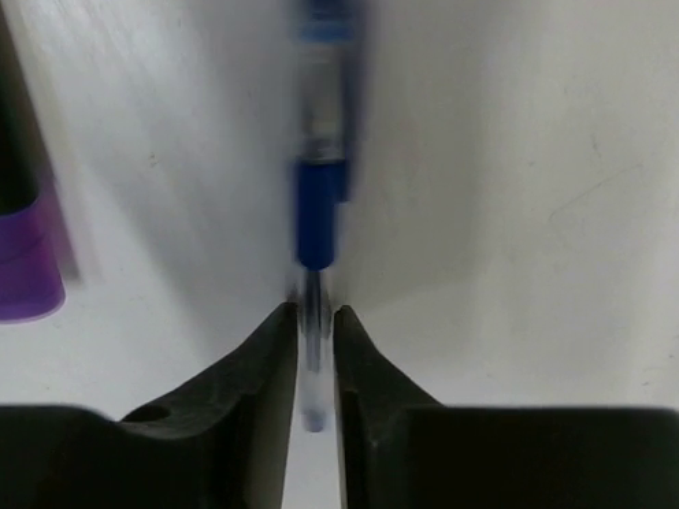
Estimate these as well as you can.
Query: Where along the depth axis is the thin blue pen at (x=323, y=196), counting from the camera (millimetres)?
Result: about 117mm
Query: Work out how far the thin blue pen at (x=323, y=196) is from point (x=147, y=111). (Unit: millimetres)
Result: about 40mm
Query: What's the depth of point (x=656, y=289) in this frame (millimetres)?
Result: about 153mm
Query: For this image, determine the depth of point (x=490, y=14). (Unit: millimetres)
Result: about 95mm
